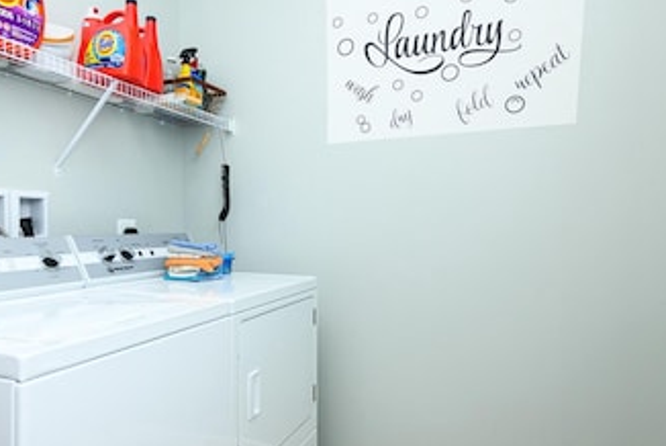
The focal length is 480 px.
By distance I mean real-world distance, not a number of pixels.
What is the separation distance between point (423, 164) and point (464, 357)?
0.80 metres

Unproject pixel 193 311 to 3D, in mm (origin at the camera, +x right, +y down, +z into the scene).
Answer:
(-369, 229, 1173)

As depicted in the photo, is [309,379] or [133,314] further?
[309,379]

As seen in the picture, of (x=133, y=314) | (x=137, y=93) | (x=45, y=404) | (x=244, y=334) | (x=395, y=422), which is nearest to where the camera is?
(x=45, y=404)

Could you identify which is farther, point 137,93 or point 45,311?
point 137,93

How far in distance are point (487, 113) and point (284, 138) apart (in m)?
0.88

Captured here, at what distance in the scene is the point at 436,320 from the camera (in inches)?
81.1

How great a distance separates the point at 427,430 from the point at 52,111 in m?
1.98

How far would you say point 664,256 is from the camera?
5.93ft

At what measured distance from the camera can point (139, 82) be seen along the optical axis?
68.8 inches

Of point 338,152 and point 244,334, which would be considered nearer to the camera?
point 244,334

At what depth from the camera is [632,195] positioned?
1.84 meters

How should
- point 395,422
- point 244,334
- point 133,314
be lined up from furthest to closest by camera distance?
1. point 395,422
2. point 244,334
3. point 133,314

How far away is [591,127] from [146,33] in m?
1.70

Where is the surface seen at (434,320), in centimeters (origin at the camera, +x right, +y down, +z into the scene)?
(39, 41, 206)

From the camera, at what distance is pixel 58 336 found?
847 mm

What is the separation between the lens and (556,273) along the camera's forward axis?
1.92m

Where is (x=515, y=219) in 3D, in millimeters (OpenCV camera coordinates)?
(674, -7, 1961)

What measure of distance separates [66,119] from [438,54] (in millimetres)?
1507

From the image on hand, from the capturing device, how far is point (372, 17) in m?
2.13

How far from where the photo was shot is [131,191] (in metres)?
2.07

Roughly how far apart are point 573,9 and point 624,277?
98 centimetres

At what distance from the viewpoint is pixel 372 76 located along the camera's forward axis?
2.13m
